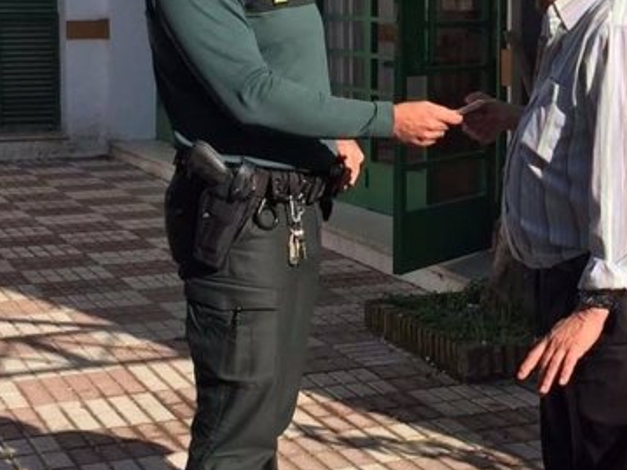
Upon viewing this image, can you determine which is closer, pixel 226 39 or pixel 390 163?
pixel 226 39

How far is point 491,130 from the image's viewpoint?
387 centimetres

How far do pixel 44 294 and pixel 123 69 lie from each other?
715cm

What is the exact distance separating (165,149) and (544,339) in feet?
37.4

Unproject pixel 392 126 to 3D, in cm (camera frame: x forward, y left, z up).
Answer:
(363, -19, 26)

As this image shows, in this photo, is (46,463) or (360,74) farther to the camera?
(360,74)

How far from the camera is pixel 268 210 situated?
3.65 metres

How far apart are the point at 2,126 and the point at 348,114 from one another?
39.9 ft

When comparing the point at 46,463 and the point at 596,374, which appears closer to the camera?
the point at 596,374

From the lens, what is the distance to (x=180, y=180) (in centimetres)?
372

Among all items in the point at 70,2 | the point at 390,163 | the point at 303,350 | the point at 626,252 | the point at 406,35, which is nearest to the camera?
the point at 626,252

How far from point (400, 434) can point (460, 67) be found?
10.3 feet

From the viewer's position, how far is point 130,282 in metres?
8.79

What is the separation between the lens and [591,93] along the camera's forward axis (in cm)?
318

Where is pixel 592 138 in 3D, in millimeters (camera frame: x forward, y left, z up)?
(3184, -600, 206)

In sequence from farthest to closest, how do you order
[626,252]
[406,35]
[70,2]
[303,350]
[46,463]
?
[70,2] → [406,35] → [46,463] → [303,350] → [626,252]

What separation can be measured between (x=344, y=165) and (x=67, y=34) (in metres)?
11.7

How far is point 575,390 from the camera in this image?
11.1 feet

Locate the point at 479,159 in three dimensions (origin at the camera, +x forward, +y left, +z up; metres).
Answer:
(8.39, -0.93, 0.42)

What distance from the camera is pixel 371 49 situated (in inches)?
409

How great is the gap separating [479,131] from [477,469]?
171 centimetres

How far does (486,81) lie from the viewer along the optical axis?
8.64 metres

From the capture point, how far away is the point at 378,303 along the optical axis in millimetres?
7283
